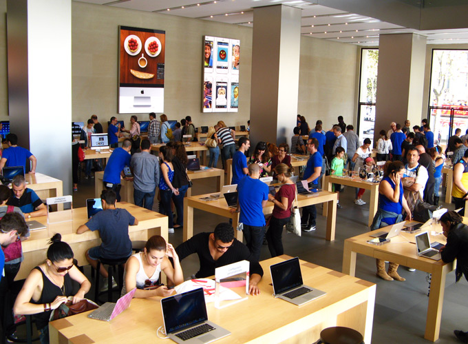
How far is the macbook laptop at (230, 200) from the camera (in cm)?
636.3
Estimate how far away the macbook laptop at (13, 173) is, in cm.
672.7
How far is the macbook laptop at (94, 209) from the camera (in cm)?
530.5
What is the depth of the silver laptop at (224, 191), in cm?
672.7
